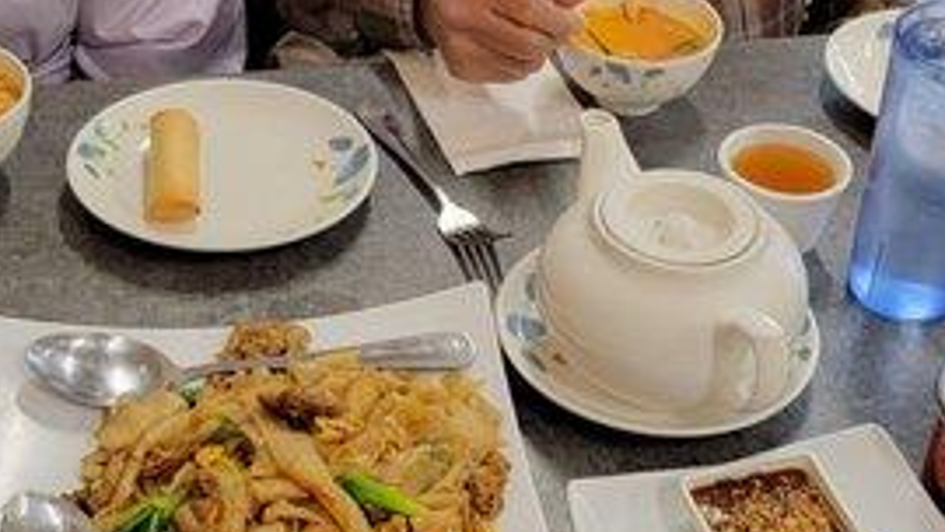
[request] i need the depth for the pad see ew noodles
[centimeters]
[reply] 73.1
[request] How long is it, the soup spoon @ (152, 369) (centimeters)?
[reply] 19.9
[request] how far is the white saucer @ (600, 400) from the soup spoon @ (152, 369) in real life
[centimeters]
[reply] 20.5
[request] Longest side of the white saucer @ (600, 400) — how long (centimeters)?
[reply] 13.9
